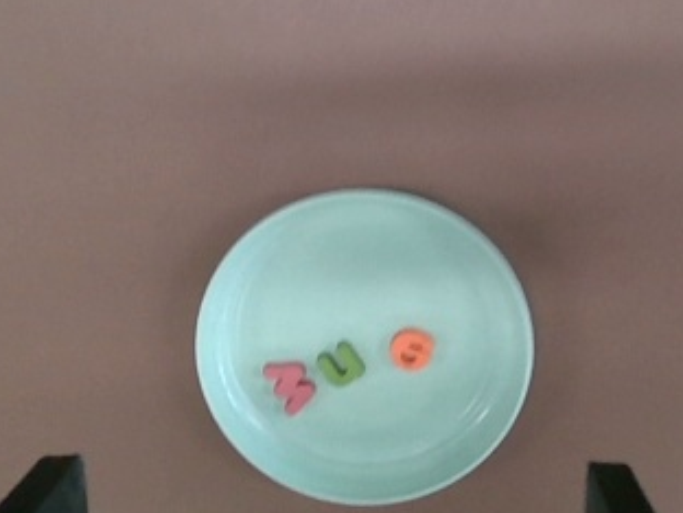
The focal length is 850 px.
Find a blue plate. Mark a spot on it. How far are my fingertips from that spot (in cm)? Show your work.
Where the fingertips would meet: at (343, 478), depth ≈ 16.4 cm
Blue plate: at (386, 417), depth ≈ 53.0 cm
Forward = object depth - fingertip depth = 53.0 - 16.4 = 36.6 cm
Right of the fingertips ≈ 0.3 cm
Down from the fingertips ≈ 9.5 cm
Straight-line distance = √(forward² + right² + down²) = √(36.6² + 0.3² + 9.5²) = 37.8 cm
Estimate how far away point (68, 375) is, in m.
0.54
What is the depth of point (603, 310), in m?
0.52
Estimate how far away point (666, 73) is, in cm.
48.6
